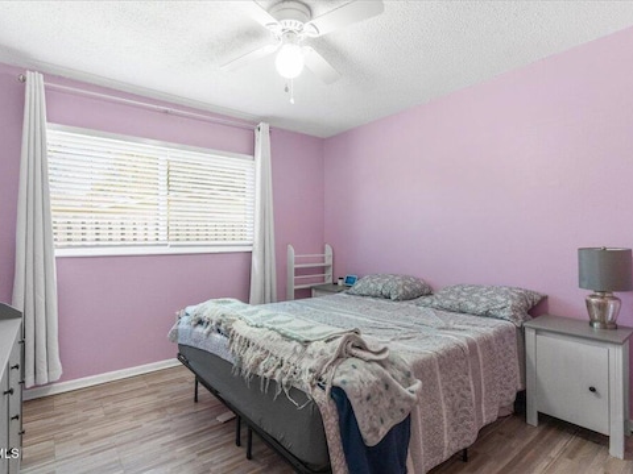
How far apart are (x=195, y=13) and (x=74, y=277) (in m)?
2.25

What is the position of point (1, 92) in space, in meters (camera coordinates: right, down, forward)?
(-2.41, -1.11, 2.42)

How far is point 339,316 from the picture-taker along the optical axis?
8.68ft

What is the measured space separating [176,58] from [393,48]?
1.59 metres

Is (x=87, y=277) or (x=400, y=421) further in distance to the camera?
(x=87, y=277)

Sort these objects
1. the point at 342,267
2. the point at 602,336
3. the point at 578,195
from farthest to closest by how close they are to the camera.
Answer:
1. the point at 342,267
2. the point at 578,195
3. the point at 602,336

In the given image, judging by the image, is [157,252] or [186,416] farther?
[157,252]

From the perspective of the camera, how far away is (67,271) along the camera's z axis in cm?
268

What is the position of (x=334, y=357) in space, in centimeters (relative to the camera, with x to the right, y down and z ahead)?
(7, 50, 141)

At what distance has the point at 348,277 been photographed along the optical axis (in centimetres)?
410

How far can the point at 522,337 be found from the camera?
8.17ft

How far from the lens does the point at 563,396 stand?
2.26 meters

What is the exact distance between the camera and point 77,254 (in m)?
2.70

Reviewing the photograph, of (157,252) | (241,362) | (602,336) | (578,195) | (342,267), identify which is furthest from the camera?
(342,267)

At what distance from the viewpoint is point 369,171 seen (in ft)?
13.2

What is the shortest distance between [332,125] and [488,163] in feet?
5.90

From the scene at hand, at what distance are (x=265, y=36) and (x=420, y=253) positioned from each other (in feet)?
7.99

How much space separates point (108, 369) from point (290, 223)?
2.43m

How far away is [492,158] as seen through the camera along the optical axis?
3028 mm

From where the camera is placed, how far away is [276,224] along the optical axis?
4061mm

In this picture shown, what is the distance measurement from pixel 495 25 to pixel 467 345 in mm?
1999

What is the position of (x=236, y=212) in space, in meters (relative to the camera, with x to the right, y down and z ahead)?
(-0.91, -0.28, 3.77)

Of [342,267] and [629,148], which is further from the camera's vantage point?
[342,267]
